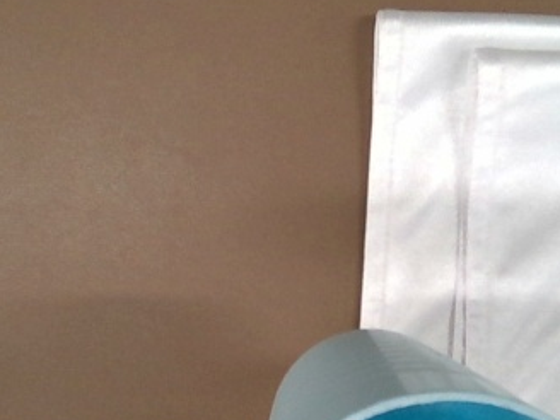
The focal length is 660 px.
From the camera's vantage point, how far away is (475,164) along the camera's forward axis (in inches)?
11.65

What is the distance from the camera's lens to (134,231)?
0.302 metres

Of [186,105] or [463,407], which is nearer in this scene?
[463,407]

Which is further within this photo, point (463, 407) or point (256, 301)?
point (256, 301)

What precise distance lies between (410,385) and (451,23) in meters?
0.208

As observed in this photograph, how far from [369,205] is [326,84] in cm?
5.8

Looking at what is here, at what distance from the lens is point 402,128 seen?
29.7 centimetres

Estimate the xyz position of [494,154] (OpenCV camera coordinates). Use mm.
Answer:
(96, -25, 296)

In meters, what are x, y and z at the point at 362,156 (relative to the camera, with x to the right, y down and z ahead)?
(0.038, -0.024, 0.301)

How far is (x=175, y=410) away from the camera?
0.301 m

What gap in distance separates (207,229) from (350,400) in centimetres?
18.0

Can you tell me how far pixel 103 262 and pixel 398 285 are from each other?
134 millimetres

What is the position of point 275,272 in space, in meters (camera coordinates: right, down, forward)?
(-0.002, 0.029, 0.301)

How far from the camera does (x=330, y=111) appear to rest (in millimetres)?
301

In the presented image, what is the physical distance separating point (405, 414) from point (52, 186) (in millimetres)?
188

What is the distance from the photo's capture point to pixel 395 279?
29.8 centimetres

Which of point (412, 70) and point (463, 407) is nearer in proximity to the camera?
point (463, 407)

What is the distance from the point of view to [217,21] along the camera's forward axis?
11.88 inches

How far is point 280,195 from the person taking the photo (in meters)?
0.301

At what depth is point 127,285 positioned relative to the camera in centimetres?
30.2

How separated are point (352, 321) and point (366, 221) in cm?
4.7
